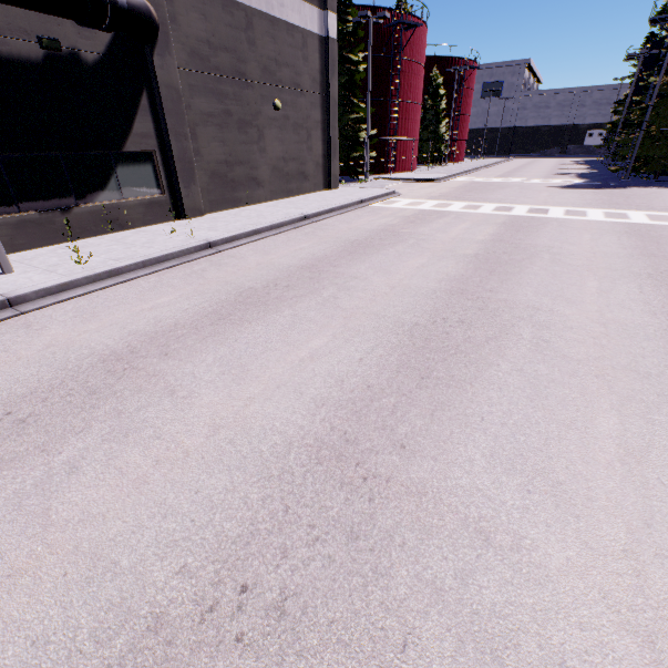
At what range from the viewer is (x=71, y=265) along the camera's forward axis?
28.5ft

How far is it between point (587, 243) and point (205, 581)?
41.3ft

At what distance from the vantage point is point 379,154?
33768 mm

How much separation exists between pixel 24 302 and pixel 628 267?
525 inches

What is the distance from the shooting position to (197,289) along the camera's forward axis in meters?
7.77

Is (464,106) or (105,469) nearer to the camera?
(105,469)

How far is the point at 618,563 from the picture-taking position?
256 cm

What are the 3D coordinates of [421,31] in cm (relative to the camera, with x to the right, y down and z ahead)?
(789, -2723, 3240)

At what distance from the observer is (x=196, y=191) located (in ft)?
46.1

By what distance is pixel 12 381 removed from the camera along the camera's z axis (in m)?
4.77

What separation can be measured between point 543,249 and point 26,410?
11.7 m

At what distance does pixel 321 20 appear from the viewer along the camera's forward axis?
18448mm

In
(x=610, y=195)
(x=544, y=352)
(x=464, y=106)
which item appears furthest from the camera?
(x=464, y=106)

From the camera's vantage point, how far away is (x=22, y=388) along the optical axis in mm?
4631

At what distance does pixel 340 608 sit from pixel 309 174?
21.2 m

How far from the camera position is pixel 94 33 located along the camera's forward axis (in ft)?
33.9

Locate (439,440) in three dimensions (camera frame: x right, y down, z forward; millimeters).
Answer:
(1094, 1110, 3673)

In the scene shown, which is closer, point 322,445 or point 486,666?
point 486,666

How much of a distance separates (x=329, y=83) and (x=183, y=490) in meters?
22.5

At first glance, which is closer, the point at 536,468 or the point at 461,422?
the point at 536,468

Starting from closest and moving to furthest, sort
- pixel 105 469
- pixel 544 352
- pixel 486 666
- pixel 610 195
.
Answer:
pixel 486 666, pixel 105 469, pixel 544 352, pixel 610 195

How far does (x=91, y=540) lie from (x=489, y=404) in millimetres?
4073

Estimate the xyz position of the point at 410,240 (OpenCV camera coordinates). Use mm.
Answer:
(2427, -2944, 11316)
